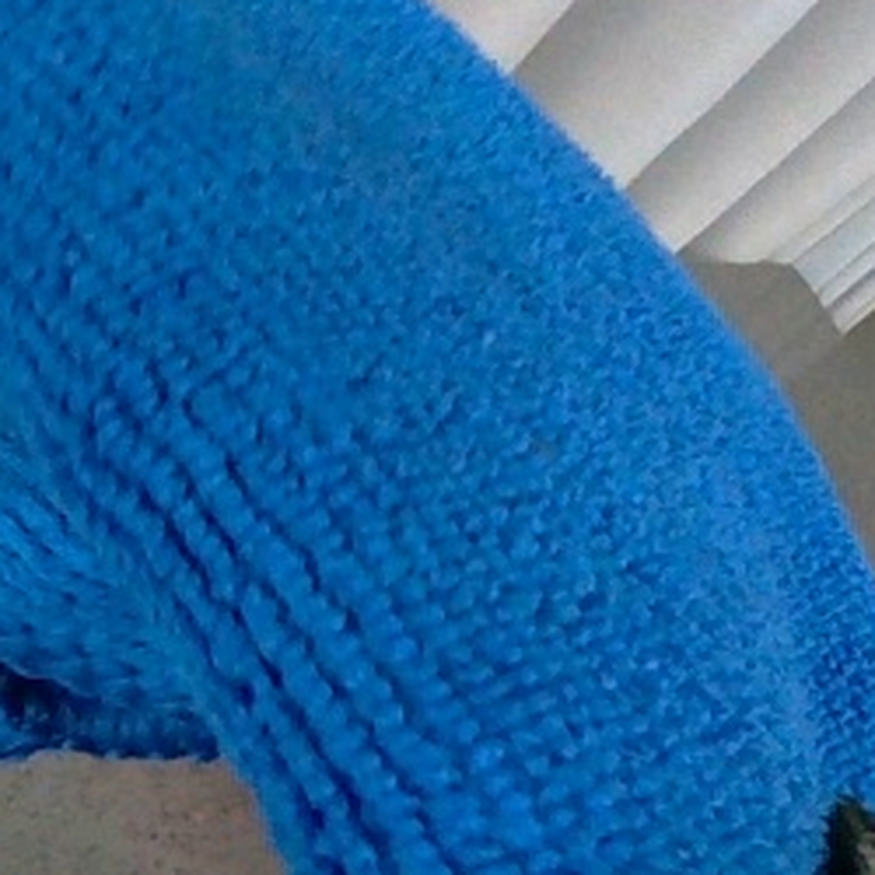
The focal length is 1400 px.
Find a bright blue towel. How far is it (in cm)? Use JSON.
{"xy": [316, 446], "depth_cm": 8.0}
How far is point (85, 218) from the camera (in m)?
0.09
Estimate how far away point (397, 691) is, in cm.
7.3
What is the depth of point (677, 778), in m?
0.08
